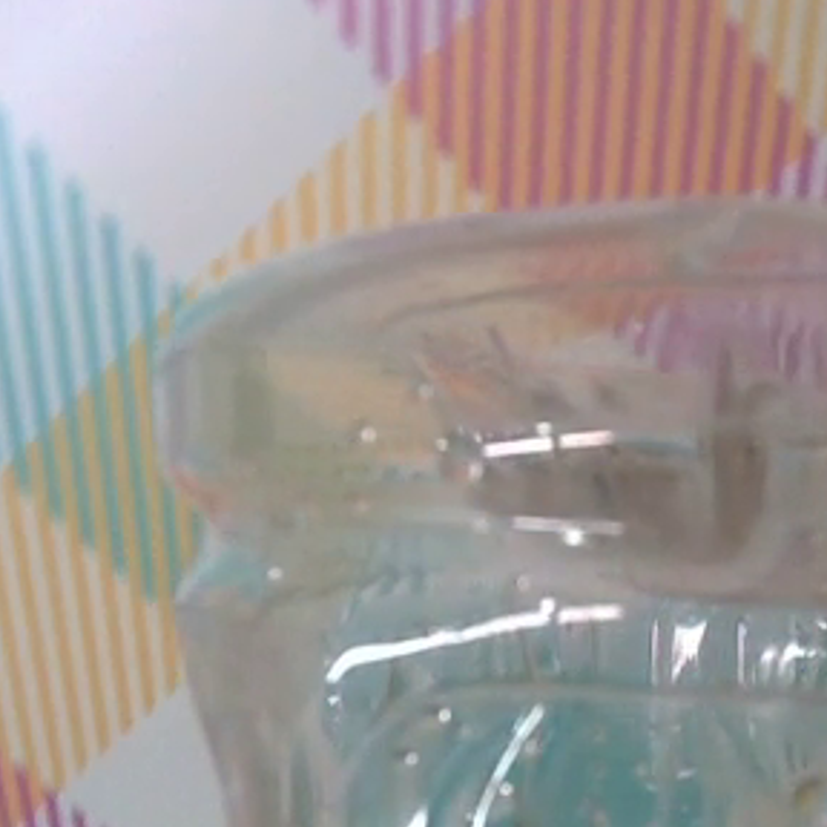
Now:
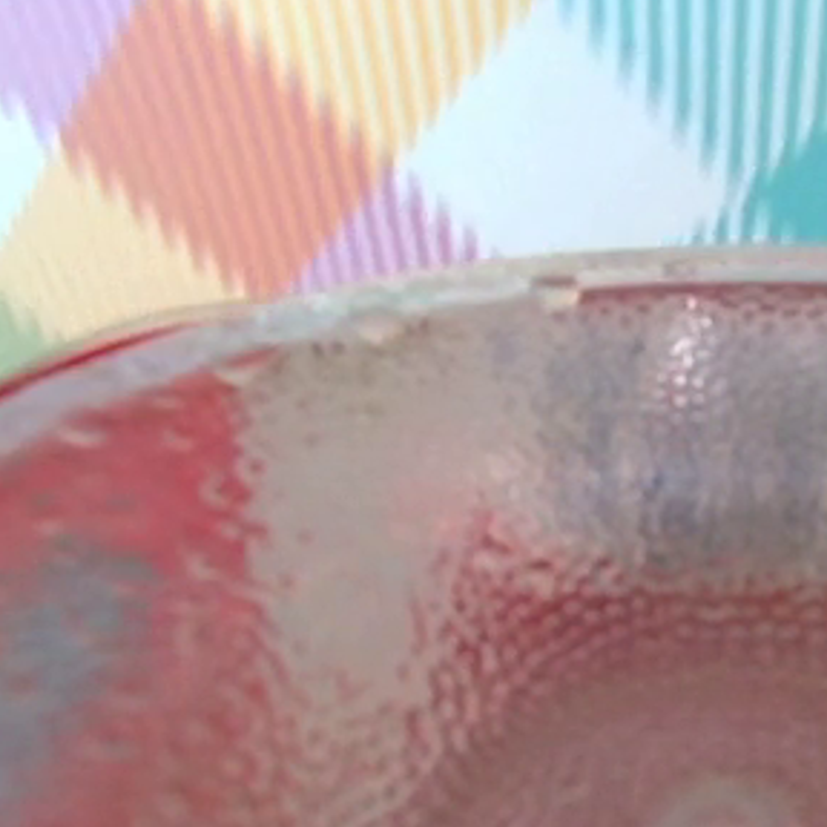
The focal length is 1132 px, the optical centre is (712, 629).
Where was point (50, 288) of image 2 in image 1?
out of view
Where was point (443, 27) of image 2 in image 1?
[117, 683]
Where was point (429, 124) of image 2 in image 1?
[99, 758]
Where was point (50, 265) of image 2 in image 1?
out of view
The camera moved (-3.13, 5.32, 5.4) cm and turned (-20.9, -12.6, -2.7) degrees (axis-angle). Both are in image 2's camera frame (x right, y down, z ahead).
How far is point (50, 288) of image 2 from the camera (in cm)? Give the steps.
Match in image 1: out of view, so can't triangulate
Depth ≈ 44.6 cm
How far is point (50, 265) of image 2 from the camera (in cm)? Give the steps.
Match in image 1: out of view, so can't triangulate
Depth ≈ 43.8 cm
